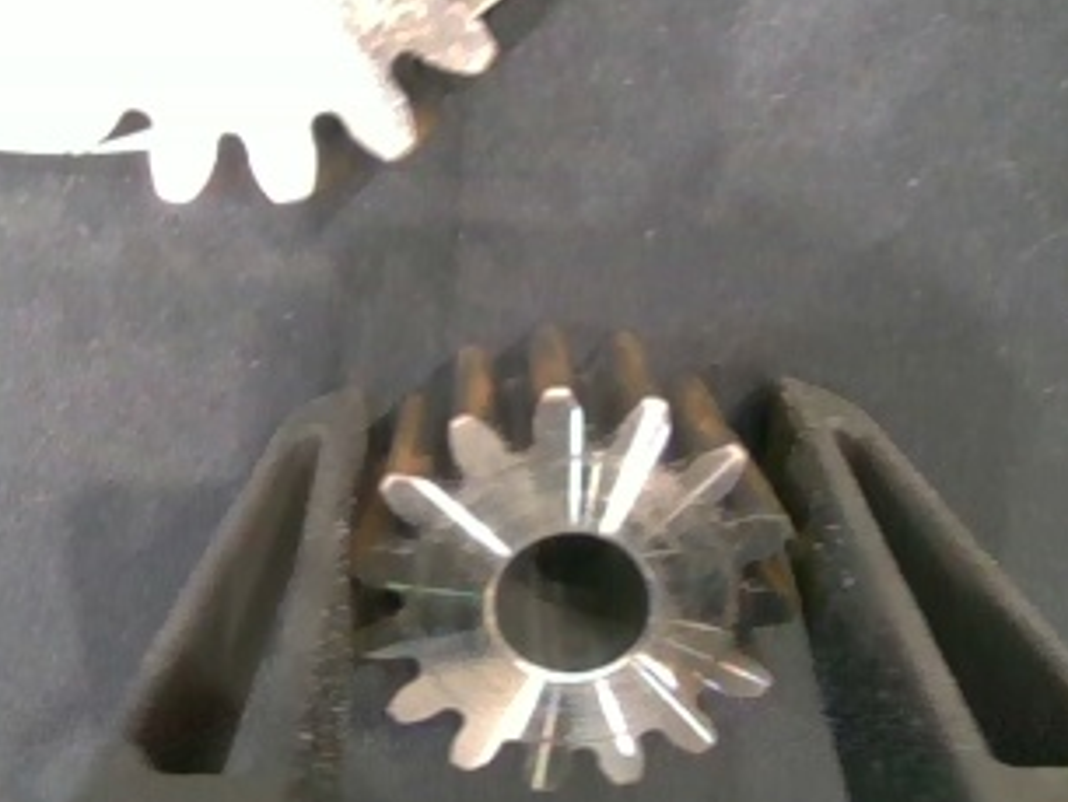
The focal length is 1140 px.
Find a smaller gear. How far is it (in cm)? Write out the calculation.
Position in the image: (579, 551)
Endpoints: (394, 569), (735, 607)
Size in pixels = √((735 - 394)² + (607 - 569)²) = 343 px
Physical size ≈ 3.2 cm
Distance from the camera = focal length · physical size / size in pixels = 1140 · 3.2 / 343 = 10.6 cm
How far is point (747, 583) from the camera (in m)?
0.108
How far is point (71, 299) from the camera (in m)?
0.123
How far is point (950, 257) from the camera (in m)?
0.119
